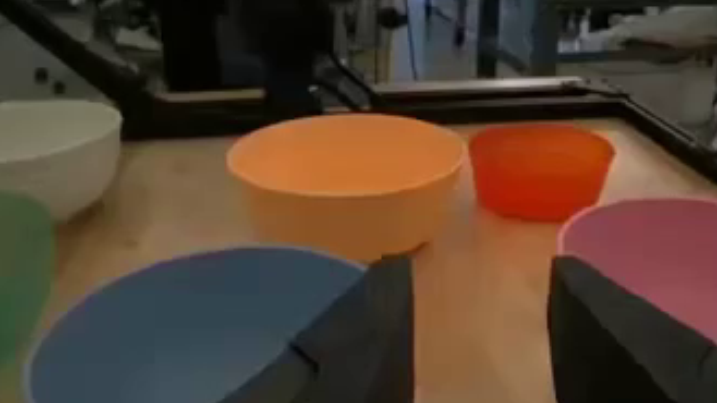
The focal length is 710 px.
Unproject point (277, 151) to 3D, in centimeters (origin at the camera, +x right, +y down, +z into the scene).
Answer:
(-6.1, -3.9, 55.4)

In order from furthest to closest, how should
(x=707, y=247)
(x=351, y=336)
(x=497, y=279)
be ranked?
1. (x=497, y=279)
2. (x=707, y=247)
3. (x=351, y=336)

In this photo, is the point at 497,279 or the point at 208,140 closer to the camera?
the point at 497,279

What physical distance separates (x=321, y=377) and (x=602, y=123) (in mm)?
749

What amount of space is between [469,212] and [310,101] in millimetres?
262

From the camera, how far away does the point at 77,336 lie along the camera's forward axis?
0.30m

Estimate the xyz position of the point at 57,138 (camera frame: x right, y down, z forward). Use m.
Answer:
(-0.249, -0.053, 0.603)

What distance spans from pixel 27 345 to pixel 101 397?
13.5cm

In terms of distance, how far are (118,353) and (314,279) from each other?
9.9cm

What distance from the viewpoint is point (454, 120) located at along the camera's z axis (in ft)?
2.56

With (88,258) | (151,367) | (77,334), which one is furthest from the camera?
(88,258)

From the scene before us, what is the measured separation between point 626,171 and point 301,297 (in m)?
0.38

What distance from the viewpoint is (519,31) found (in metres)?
2.98

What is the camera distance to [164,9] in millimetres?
1090

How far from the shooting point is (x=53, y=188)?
20.30 inches

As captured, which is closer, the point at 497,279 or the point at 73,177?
the point at 497,279

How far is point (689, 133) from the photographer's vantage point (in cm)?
67.3

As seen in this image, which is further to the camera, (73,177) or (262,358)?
(73,177)

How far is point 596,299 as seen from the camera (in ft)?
0.28

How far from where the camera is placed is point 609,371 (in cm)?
7.4

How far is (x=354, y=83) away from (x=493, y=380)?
484mm

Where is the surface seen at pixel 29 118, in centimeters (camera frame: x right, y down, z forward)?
(-27.6, -7.1, 61.1)

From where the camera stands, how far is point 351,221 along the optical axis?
44.6 cm
